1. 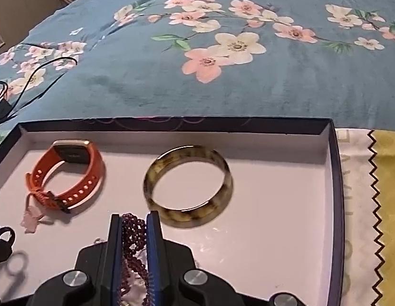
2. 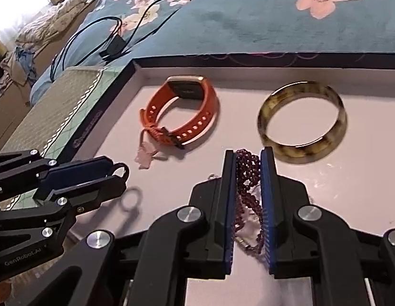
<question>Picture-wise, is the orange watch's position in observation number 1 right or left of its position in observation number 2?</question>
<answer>left</answer>
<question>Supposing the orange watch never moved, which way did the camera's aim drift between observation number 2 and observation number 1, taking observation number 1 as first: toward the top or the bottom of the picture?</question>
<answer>the bottom</answer>
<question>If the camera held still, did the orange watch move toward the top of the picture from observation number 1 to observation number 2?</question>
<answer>yes</answer>
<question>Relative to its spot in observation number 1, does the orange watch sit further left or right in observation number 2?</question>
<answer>right</answer>
